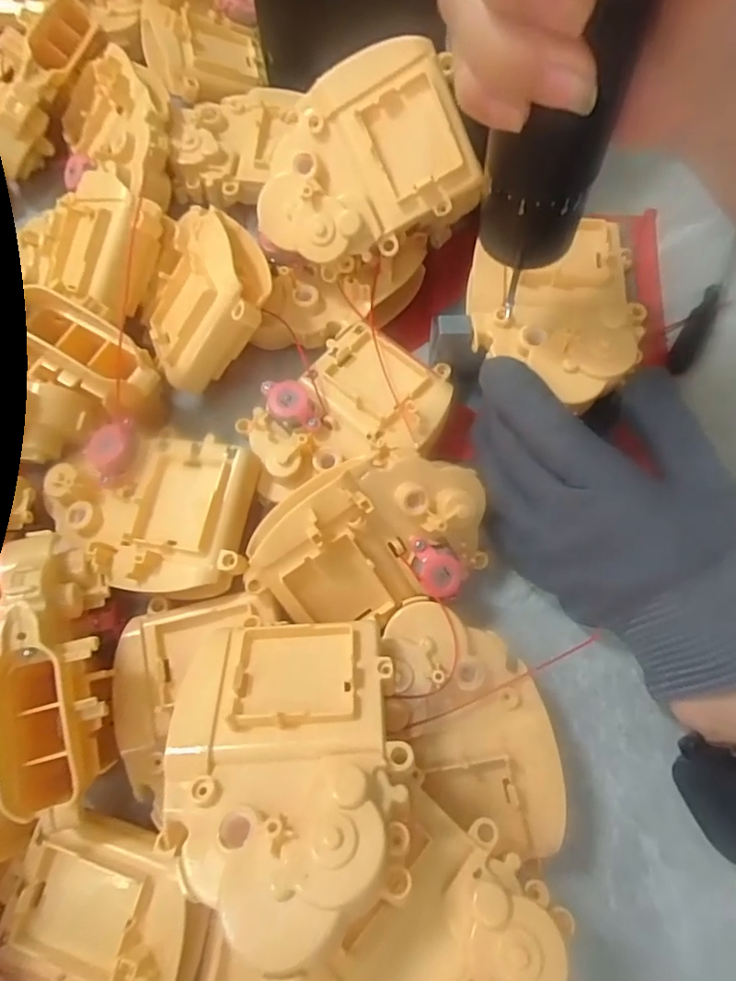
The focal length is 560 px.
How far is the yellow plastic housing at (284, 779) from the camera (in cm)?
17.1
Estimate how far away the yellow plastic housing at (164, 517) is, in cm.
23.9
